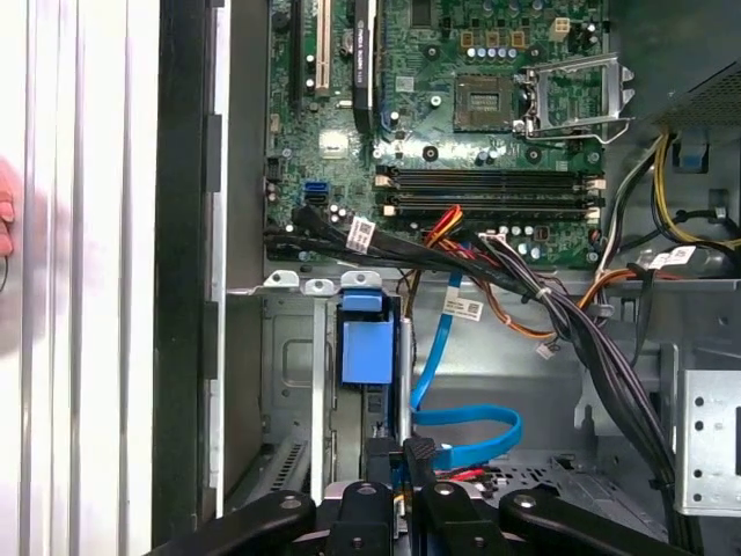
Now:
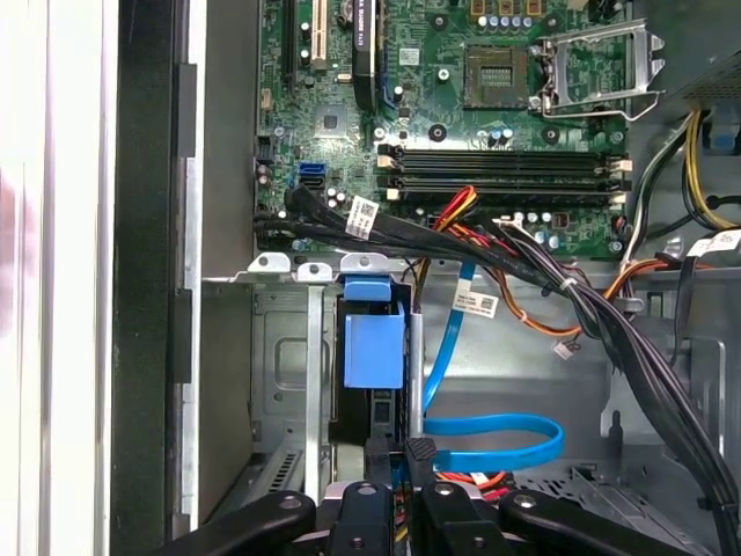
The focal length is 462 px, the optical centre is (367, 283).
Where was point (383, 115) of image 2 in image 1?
[381, 137]
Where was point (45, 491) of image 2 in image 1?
[75, 478]
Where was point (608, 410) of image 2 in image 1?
[581, 405]
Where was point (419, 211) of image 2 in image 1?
[413, 225]
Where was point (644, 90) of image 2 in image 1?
[616, 117]
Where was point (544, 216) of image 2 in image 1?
[527, 229]
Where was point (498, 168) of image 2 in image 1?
[485, 186]
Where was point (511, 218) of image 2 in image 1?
[496, 232]
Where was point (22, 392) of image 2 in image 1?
[54, 387]
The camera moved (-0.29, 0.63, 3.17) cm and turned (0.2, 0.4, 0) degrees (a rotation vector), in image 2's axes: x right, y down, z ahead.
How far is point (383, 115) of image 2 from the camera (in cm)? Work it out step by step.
Match in image 1: (381, 137)
Lens distortion: small
Corrected for the turn = (381, 137) rotated by (-0.2, -0.4, 0) degrees = (378, 139)
Disparity in y = 139 − 115 = 24 px
Pixels from centre = 139 − 283 = -144 px
Depth = (focal length × move down − pixels from centre × move ahead) ÷ disparity = (462 × 0.63 − (-144) × 3.17) ÷ 24 = (291.06 − (-456.48)) ÷ 24 = 747.54 ÷ 24 = 31.1 cm
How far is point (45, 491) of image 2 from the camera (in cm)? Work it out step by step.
Match in image 1: (75, 478)
Lens distortion: small
Corrected for the turn = (75, 478) rotated by (-0.2, -0.4, 0) degrees = (70, 481)
Disparity in x = 70 − 45 = 25 px
Pixels from centre = 70 − 367 = -297 px
Depth = (focal length × move right − pixels from centre × move ahead) ÷ disparity = (462 × (-0.29) − (-297) × 3.17) ÷ 25 = (-133.98 − (-941.49)) ÷ 25 = 807.51 ÷ 25 = 32.3 cm
